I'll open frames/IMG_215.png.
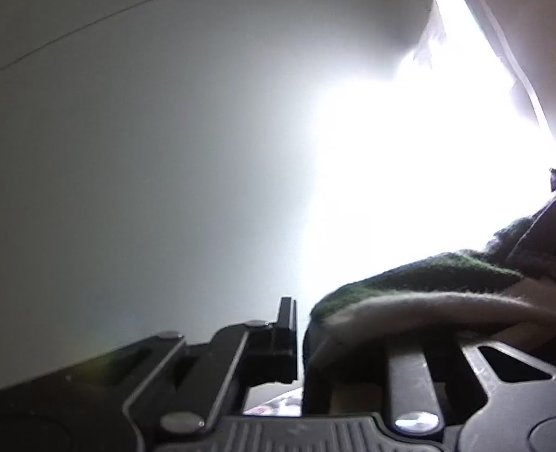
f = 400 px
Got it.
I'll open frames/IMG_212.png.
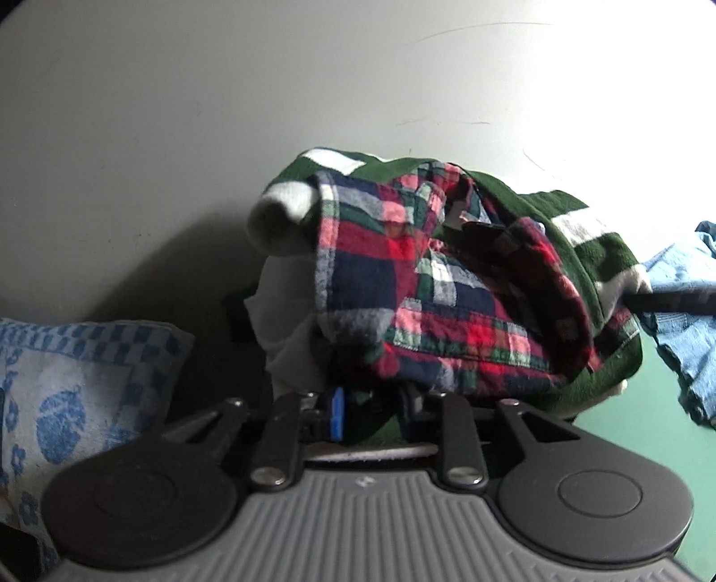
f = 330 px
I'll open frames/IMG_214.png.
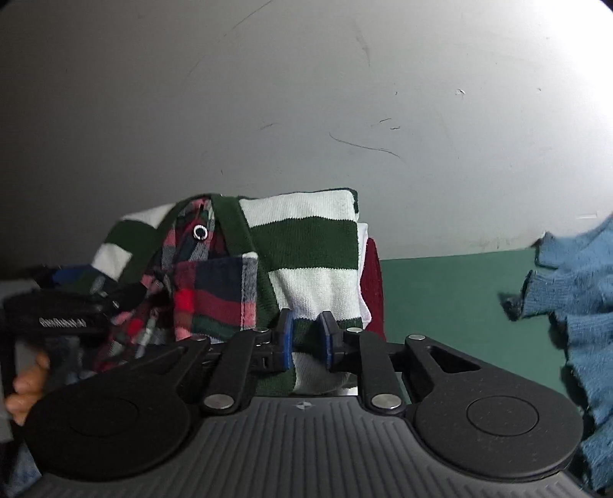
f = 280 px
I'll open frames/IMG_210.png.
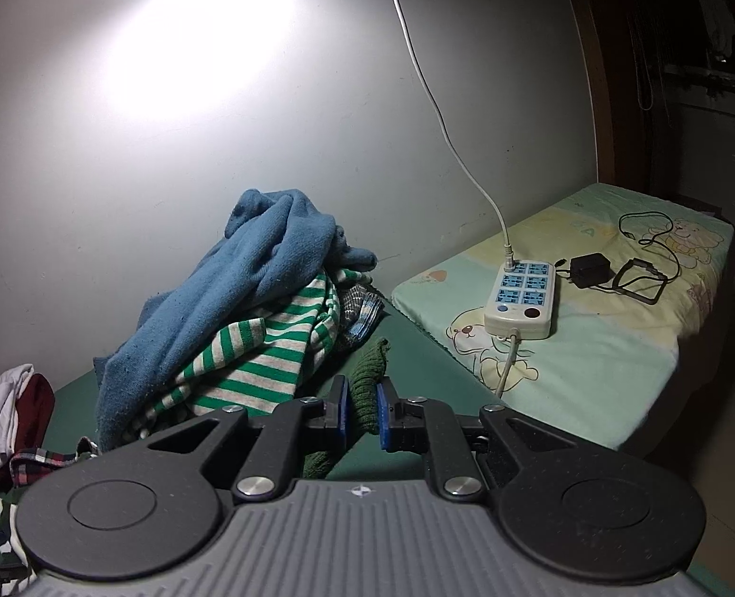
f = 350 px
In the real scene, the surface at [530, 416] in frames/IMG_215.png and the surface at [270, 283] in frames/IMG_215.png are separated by 86 cm, point to point.
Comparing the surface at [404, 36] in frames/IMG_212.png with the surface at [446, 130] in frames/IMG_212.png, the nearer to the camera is the surface at [404, 36] in frames/IMG_212.png.
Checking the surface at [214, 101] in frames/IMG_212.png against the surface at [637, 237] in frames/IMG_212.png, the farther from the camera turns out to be the surface at [637, 237] in frames/IMG_212.png.
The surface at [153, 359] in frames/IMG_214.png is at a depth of 7 cm.
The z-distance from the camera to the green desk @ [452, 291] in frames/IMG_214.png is 25 cm.
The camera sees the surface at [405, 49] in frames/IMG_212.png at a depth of 22 cm.
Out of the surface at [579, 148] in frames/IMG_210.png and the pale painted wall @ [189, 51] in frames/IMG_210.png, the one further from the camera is the surface at [579, 148] in frames/IMG_210.png.
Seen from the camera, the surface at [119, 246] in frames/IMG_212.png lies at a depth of 29 cm.
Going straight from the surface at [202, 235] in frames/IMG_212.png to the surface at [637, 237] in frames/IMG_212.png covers 58 cm.
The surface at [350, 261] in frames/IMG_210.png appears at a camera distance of 40 cm.
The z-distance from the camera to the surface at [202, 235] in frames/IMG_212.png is 31 cm.
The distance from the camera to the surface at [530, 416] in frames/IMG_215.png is 5 cm.
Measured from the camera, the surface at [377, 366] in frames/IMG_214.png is 7 cm away.
